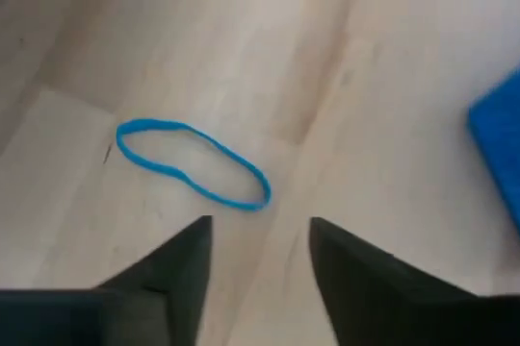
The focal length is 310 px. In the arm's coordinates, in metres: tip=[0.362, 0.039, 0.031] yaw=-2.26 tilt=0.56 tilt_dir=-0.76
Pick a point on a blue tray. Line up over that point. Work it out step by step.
Blue tray: at (507, 116)
Going straight down, the gripper lands at: (255, 230)
Offset right in the image ≈ 0.111 m
Offset up in the image ≈ 0.050 m
Image right, in the arm's axes = (cos(yaw), sin(yaw)) = (cos(-2.26), sin(-2.26)) = (-0.636, -0.772)
Image up, in the arm's axes = (-sin(yaw), cos(yaw)) = (0.772, -0.636)
Move = offset right * image right + offset up * image up = 0.111 * (-0.636, -0.772) + 0.050 * (0.772, -0.636) = (-0.032, -0.117) m
Target = tip + move = (0.362, 0.039) + (-0.032, -0.117) = (0.330, -0.078) m
Distance to move = sqrt((-0.032)^2 + (-0.117)^2) = 0.121 m
Lined up to begin with (within 0.02 m)? 0.121 >= 0.02, so no
